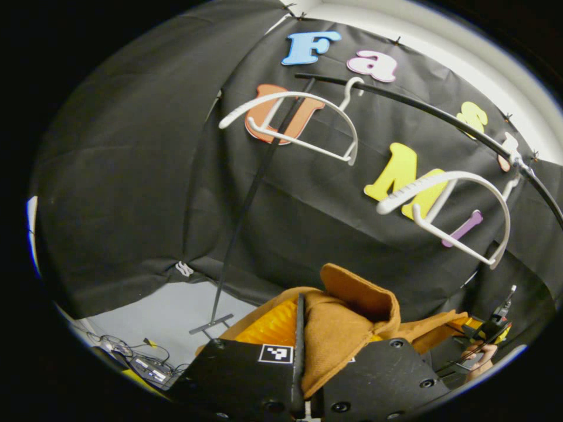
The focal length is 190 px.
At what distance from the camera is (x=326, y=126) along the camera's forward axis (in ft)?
2.217

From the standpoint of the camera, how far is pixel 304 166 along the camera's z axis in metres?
0.735

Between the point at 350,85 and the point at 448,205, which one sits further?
the point at 448,205

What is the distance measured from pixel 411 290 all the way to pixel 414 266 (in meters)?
0.175

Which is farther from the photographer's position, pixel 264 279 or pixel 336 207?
pixel 264 279

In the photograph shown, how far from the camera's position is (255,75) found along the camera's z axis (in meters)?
0.644

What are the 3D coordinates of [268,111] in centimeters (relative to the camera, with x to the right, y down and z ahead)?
(-7.2, -48.0, 69.5)

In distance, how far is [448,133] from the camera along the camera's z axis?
0.497 meters

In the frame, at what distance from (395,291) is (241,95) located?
4.390ft

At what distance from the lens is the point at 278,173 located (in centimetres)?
77.4

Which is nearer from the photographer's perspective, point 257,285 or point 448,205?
point 448,205

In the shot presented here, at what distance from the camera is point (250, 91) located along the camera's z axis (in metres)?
0.682

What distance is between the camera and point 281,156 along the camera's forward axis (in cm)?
74.5

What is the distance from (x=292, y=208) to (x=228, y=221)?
1.194 feet

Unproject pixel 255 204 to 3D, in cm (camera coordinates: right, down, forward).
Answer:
(-11.8, -3.2, 85.3)

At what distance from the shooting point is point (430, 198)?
0.603 m

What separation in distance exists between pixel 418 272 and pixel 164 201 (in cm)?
128.6
